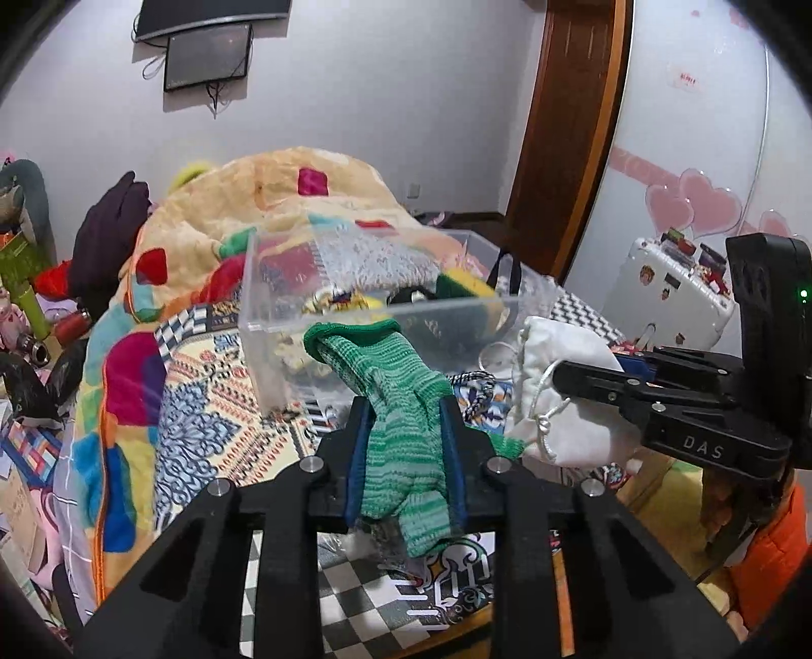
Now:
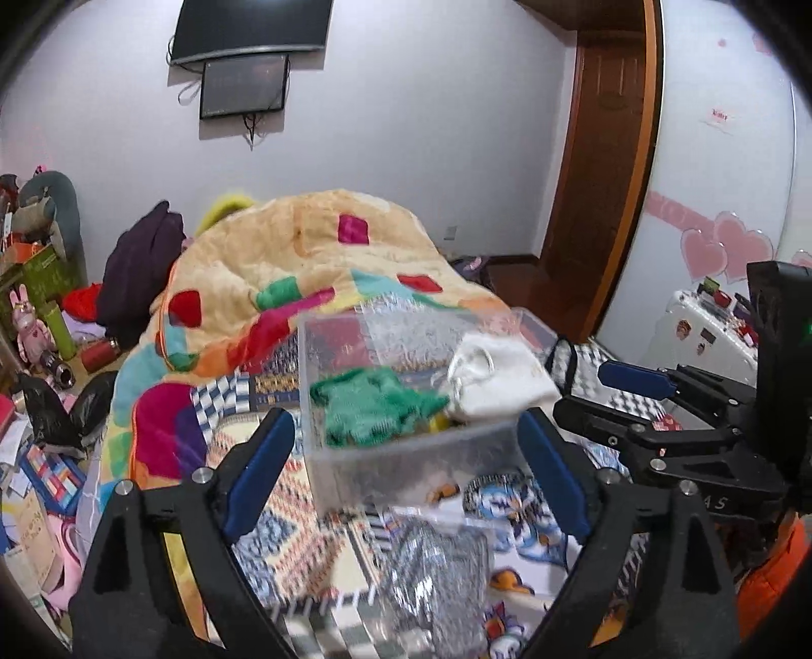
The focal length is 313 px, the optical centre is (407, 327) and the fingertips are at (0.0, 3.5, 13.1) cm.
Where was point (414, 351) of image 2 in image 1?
[366, 277]
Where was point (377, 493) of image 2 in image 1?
[320, 393]
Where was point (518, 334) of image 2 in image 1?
[468, 258]
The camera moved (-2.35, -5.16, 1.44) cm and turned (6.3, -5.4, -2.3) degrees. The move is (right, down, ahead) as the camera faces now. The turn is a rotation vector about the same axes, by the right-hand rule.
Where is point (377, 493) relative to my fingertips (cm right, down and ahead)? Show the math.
Match in image 1: (320, 393)
Lens distortion: too large to triangulate
Estimated depth ≈ 18.5 cm
Right of the camera ≈ -2.0 cm
Down from the camera ≈ 11.0 cm
Offset = (right, down, depth) − fingertips = (-2.0, 11.0, 18.5) − (0.0, 3.5, 13.1) = (-2.0, 7.5, 5.4) cm
Between the fingers? no
